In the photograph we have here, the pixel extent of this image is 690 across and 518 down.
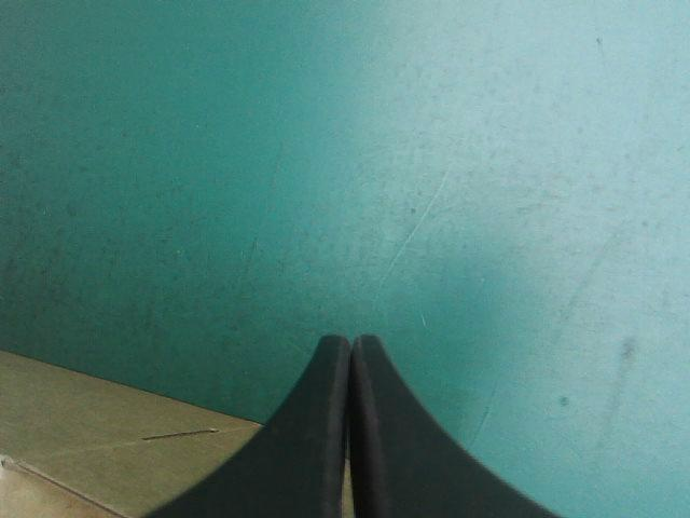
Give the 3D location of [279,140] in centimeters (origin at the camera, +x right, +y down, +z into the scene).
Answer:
(-3.5, -5.1, 29.0)

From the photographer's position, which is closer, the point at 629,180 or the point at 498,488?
the point at 498,488

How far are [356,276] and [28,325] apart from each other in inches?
8.09

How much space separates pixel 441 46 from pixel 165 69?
0.509 ft

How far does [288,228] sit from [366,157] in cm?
5.7

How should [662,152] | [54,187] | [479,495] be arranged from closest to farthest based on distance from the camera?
[479,495], [662,152], [54,187]

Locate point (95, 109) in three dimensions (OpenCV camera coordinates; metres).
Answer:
(-0.146, -0.073, 0.316)

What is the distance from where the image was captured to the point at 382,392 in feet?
0.303

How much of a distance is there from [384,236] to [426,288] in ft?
0.112

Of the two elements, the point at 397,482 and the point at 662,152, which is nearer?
the point at 397,482

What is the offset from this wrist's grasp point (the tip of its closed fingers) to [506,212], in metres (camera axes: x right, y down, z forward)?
(0.078, -0.043, 0.139)

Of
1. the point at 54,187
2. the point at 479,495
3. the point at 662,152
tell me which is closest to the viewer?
the point at 479,495

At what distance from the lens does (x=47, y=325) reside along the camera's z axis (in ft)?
1.059

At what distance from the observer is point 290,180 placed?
0.288 m

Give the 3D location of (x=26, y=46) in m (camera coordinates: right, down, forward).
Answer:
(-0.193, -0.114, 0.328)

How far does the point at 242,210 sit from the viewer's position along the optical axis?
295 mm

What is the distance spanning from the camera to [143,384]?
308 millimetres

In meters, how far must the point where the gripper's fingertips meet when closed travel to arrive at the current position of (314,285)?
0.163

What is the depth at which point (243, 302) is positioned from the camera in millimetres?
295

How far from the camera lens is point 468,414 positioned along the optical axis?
0.871 feet

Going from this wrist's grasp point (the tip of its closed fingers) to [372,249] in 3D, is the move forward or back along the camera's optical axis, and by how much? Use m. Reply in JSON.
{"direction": "forward", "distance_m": 0.155}

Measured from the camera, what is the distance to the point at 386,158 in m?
0.276

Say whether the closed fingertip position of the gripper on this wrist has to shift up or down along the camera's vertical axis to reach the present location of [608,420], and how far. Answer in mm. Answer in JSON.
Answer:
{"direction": "down", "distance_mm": 55}

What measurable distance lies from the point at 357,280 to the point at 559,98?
132mm

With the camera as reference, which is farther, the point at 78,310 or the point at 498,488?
the point at 78,310

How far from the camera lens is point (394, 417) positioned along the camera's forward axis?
0.278 feet

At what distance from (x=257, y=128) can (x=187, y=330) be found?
120 millimetres
